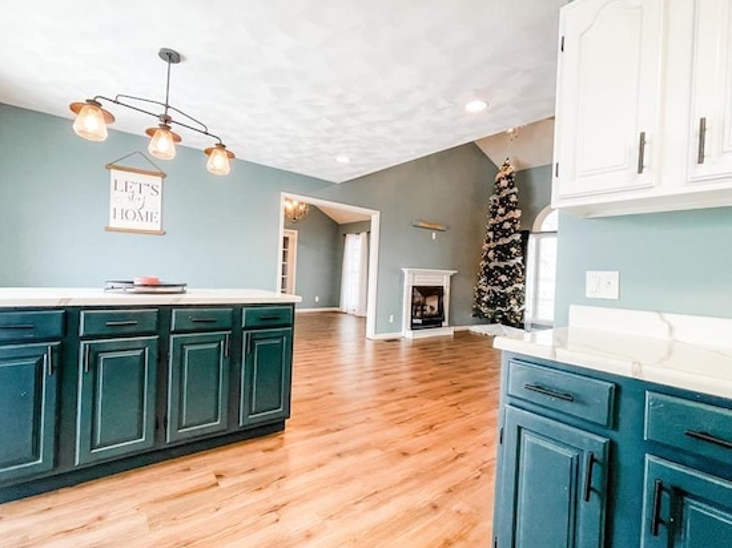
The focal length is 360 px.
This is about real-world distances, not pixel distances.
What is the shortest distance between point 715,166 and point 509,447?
1.09 meters

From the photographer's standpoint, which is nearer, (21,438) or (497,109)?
(21,438)

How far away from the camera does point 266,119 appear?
3.08 m

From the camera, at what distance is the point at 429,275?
669 centimetres

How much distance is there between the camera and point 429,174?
670 cm

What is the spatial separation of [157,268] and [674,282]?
4.21 metres

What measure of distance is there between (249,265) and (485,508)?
12.0 feet

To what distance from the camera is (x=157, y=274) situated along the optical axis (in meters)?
3.81

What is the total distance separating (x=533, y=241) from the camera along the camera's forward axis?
735 centimetres

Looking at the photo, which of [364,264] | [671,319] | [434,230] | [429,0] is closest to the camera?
[671,319]

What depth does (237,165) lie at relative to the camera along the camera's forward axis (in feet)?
14.3

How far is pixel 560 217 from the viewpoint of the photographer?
1785mm

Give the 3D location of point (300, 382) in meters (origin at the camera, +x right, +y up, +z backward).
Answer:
(-0.66, -1.08, -3.51)

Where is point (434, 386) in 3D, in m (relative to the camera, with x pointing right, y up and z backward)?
(0.68, -1.14, -3.62)

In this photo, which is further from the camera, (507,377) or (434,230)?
(434,230)

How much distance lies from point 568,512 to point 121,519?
1782 mm

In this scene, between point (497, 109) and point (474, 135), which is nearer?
point (497, 109)

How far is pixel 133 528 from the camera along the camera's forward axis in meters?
1.49

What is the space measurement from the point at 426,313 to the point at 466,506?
4.96 metres

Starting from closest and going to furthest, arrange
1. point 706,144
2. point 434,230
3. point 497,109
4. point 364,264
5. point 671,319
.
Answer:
point 706,144 → point 671,319 → point 497,109 → point 434,230 → point 364,264

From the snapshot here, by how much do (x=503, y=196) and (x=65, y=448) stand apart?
7.24 meters

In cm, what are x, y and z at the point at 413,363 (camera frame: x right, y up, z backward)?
(59, -113, -450)

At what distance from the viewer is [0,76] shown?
2.50 meters
